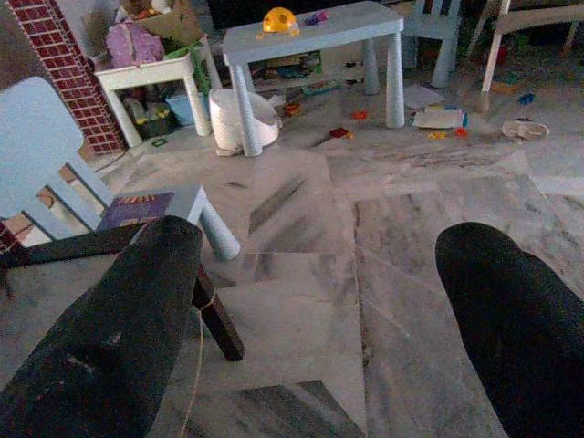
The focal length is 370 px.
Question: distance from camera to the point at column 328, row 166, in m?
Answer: 1.479 m

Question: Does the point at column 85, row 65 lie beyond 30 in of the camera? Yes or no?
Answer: yes

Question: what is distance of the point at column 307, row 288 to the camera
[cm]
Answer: 103.1 cm

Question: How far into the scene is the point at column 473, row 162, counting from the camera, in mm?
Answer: 1363 mm

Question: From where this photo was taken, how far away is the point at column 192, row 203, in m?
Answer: 0.974 m

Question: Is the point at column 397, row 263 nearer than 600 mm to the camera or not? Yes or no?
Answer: no

